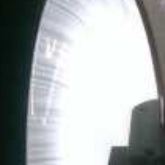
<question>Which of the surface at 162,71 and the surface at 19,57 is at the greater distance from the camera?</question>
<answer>the surface at 19,57</answer>
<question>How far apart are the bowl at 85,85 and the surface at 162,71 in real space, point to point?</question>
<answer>13.3 centimetres</answer>
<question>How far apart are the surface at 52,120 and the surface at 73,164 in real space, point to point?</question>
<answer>3.5 centimetres</answer>
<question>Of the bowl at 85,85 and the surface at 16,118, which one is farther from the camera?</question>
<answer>the surface at 16,118</answer>
